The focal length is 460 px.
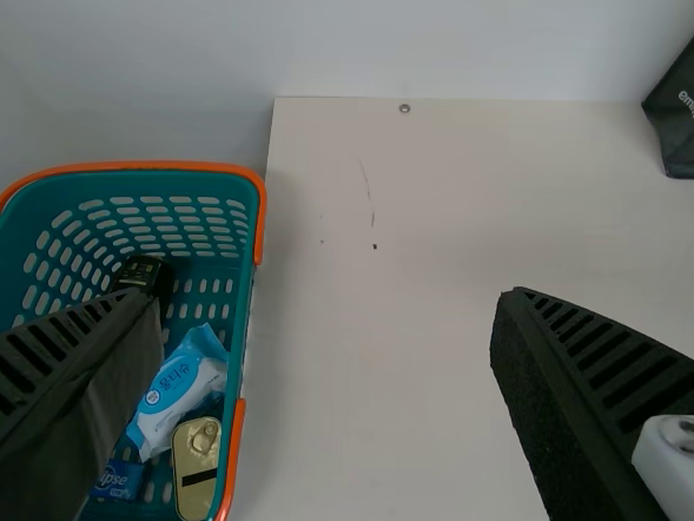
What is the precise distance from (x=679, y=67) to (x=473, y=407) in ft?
1.55

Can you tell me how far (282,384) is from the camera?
436 millimetres

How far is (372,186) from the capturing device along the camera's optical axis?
539 millimetres

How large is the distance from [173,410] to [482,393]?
0.33m

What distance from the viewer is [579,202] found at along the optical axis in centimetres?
52.7

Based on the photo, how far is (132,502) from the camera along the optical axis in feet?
1.66

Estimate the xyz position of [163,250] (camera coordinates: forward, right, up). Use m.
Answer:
(0.626, -0.248, 0.014)

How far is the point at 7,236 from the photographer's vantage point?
45.9cm

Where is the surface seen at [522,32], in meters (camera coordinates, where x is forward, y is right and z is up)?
(0.518, 0.201, 0.262)

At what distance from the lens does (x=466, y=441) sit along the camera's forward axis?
410 mm

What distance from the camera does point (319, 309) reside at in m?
0.47

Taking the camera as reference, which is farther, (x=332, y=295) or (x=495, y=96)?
(x=495, y=96)

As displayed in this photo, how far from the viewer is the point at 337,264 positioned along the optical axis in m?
0.49

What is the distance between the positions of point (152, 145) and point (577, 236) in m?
0.60

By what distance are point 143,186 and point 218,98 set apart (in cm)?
17.0

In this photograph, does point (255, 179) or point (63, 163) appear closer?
point (255, 179)

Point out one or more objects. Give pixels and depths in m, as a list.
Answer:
- wipes pack (184, 391): 0.516 m
- tin (196, 468): 0.486 m
- black box (144, 278): 0.573 m
- basket (239, 304): 0.418 m

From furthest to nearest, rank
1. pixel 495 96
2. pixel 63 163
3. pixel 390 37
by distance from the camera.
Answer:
pixel 63 163
pixel 495 96
pixel 390 37
